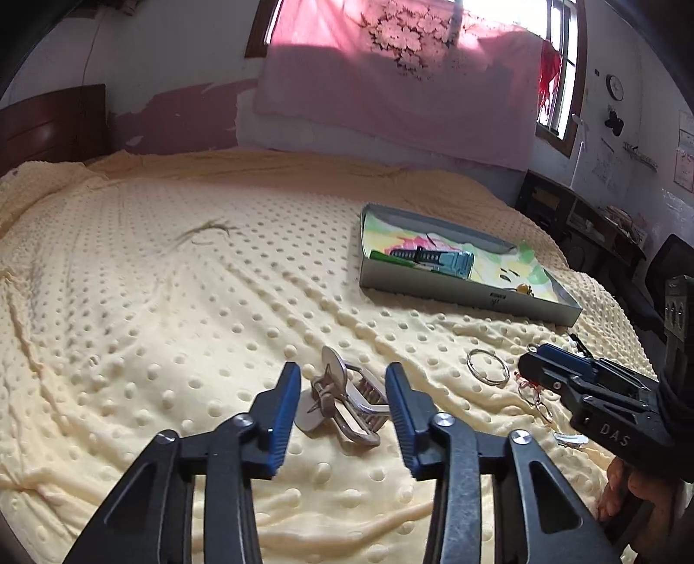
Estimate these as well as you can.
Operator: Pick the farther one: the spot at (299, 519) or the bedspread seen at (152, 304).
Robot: The bedspread seen at (152, 304).
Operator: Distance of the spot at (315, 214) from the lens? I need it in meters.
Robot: 0.410 m.
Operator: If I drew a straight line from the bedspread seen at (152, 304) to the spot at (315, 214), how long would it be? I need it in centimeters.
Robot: 29.3 cm.
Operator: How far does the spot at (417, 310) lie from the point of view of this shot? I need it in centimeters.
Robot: 25.9 cm.
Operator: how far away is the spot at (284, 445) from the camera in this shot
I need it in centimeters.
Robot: 7.8 cm.
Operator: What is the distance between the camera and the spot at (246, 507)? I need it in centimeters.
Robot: 4.7 cm.
